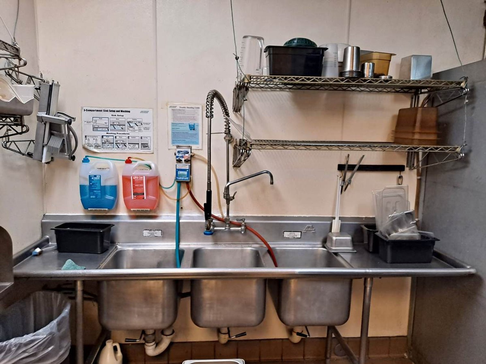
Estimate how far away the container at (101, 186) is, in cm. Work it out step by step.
Endpoints: (98, 159), (98, 210)
Real size: about 32.5 cm
Size in the image = 210 - 159 = 51 px
Focal length: about 350 px
Depth = focal length * real size / size in the image = 350 * 32.5 / 51 = 223.0 cm
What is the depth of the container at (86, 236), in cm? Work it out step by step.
Endpoints: (51, 229), (111, 231)
Real size: about 36.5 cm
Size in the image = sqrt((111 - 51)^2 + (231 - 229)^2) = 60 px
Depth = focal length * real size / size in the image = 350 * 36.5 / 60 = 212.9 cm
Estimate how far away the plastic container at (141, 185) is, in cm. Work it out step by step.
Endpoints: (141, 160), (141, 212)
Real size: about 32.8 cm
Size in the image = 212 - 160 = 52 px
Depth = focal length * real size / size in the image = 350 * 32.8 / 52 = 220.8 cm
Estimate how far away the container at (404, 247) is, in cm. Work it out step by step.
Endpoints: (377, 241), (439, 239)
Real size: about 37.3 cm
Size in the image = sqrt((439 - 377)^2 + (241 - 239)^2) = 62 px
Depth = focal length * real size / size in the image = 350 * 37.3 / 62 = 210.6 cm
